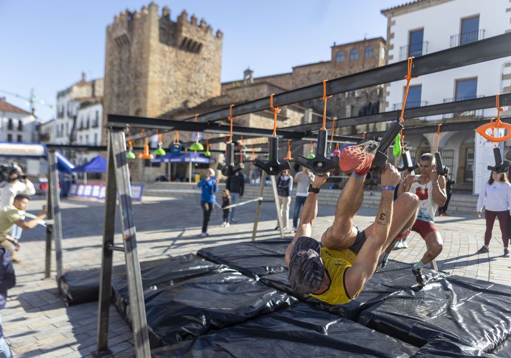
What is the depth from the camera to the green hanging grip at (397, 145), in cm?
409.4
